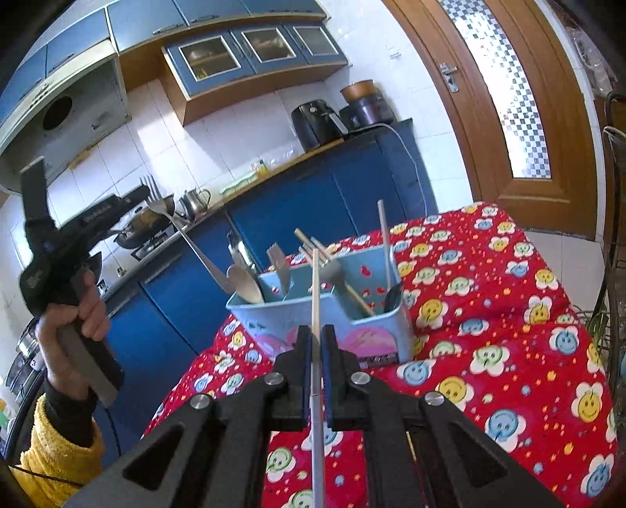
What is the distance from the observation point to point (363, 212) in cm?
110.9

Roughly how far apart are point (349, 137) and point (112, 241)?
1298mm

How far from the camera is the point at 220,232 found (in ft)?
2.512

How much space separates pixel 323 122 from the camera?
110.3cm

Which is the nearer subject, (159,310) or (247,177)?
(159,310)

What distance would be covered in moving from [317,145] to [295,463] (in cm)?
129.1

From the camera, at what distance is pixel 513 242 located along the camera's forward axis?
0.880ft

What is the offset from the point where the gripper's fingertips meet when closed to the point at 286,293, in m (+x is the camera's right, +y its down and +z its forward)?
(-0.031, -0.012, 0.138)

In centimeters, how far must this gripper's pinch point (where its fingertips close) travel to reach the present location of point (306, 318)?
9.3

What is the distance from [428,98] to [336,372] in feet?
5.109

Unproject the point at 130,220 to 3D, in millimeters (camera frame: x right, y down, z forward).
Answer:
(-692, -195, 698)

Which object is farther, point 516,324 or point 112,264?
point 112,264

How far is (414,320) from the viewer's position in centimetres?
26.6

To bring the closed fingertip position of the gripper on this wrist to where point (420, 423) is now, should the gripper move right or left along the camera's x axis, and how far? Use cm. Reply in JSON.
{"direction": "right", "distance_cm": 3.1}

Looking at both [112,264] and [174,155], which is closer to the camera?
[112,264]

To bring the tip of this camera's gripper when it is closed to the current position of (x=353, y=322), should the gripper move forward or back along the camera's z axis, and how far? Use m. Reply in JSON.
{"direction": "forward", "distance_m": 0.081}

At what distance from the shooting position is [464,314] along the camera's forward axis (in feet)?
0.764

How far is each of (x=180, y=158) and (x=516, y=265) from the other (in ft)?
4.634

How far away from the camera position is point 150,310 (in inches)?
26.01

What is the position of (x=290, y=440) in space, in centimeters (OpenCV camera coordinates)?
(-2.3, 17.2, 19.9)

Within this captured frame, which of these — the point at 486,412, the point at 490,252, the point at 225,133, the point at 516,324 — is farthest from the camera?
the point at 225,133

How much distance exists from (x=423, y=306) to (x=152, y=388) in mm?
939

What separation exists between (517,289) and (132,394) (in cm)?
111.8

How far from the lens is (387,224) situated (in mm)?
1221

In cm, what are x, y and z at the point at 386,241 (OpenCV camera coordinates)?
(6.8, -2.8, 21.7)

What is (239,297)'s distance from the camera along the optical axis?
294 millimetres

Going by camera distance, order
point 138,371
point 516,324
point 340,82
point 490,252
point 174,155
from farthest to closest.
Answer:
point 340,82 > point 174,155 > point 138,371 > point 490,252 > point 516,324
